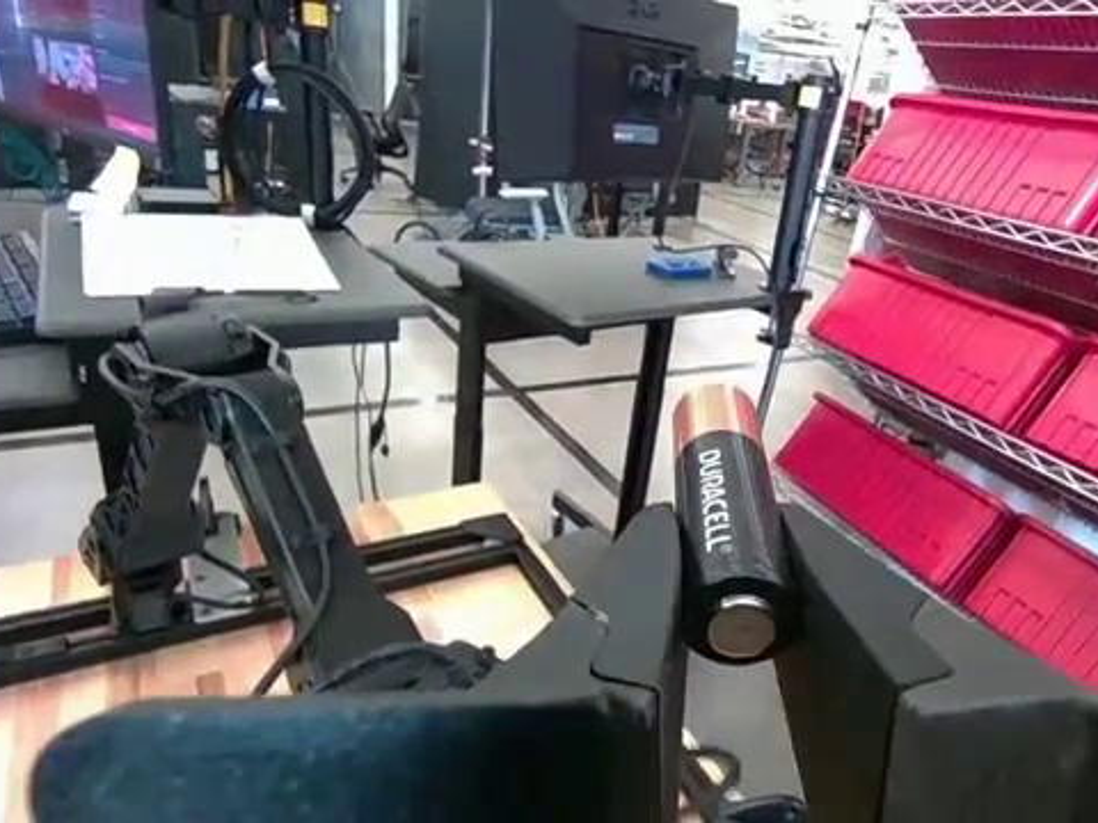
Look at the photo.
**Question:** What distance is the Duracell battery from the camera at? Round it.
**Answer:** 3 in

